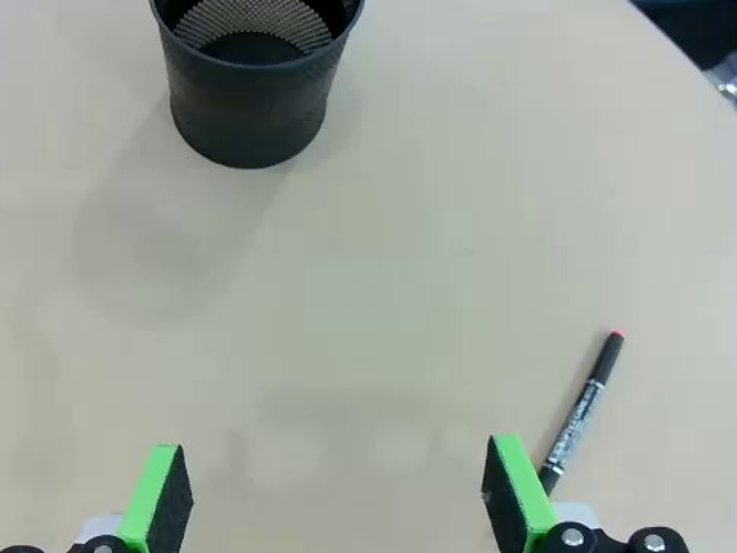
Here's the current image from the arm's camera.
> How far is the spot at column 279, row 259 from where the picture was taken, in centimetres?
27.0
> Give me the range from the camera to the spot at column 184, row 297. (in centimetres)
25.6
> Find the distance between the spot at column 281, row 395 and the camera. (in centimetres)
25.8
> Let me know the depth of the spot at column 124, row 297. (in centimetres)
25.0
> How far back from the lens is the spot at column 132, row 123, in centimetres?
26.5
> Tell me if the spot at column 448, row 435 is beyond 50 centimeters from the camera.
Nope
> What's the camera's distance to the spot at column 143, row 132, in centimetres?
26.6
